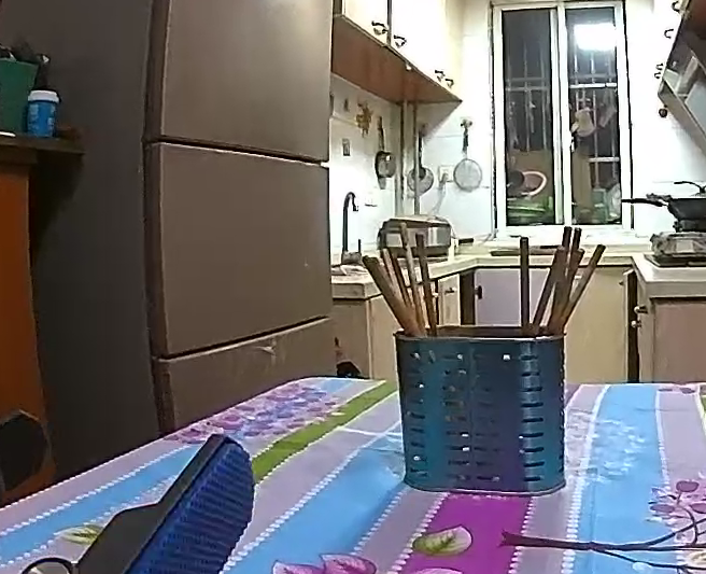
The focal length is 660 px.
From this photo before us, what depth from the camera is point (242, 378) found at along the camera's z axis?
1.23m

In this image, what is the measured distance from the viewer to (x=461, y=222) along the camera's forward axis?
3709mm

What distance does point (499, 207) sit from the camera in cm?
371.5

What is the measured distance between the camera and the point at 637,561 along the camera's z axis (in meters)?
0.39

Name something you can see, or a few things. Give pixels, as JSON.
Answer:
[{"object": "lone stick", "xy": [524, 284]}]

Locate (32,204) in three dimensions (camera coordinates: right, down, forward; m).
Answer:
(-0.653, -0.150, 1.218)

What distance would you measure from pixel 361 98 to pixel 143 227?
2388mm

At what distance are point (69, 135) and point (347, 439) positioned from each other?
76.9cm

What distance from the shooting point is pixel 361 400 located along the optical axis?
92.2cm

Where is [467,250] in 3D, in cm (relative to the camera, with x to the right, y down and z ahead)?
(60.4, -19.3, 347.2)

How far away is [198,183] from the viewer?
3.675ft

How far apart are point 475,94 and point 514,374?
3.35m

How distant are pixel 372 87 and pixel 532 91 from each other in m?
0.99

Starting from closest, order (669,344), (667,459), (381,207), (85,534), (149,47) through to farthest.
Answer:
(85,534) → (667,459) → (149,47) → (669,344) → (381,207)

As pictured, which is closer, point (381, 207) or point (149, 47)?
point (149, 47)

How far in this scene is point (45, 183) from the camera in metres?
1.19

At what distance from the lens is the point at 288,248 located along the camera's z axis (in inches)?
54.04

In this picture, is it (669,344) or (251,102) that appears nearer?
(251,102)
